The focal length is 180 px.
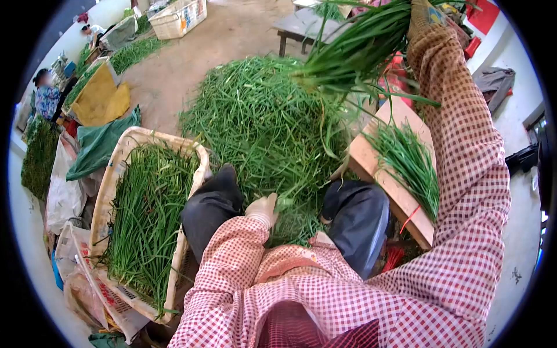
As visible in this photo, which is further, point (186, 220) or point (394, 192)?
point (394, 192)

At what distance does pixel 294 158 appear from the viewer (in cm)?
80.5

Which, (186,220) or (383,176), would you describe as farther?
(383,176)

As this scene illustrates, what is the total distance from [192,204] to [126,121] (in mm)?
1064

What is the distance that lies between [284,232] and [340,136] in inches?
24.52

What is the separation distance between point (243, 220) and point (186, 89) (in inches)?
43.35

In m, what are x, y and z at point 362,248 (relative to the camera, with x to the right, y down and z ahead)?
(0.214, 0.205, 0.399)

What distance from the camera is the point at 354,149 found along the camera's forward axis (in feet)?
1.790

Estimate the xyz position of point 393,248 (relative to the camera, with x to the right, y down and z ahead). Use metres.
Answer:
(0.627, 0.434, 0.774)

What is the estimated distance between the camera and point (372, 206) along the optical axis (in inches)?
17.47

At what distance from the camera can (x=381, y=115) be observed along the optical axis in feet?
2.032

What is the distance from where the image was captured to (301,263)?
0.347 meters

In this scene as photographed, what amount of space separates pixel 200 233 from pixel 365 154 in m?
0.534

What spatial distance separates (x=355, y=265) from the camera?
39.1 centimetres

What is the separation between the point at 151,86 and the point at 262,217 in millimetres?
1447

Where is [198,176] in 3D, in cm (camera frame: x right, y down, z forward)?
(-25.5, 1.9, 51.7)

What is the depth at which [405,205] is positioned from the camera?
1.588 feet

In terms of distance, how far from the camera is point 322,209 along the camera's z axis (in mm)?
810

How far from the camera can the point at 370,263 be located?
0.396m

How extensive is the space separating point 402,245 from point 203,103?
148.4cm
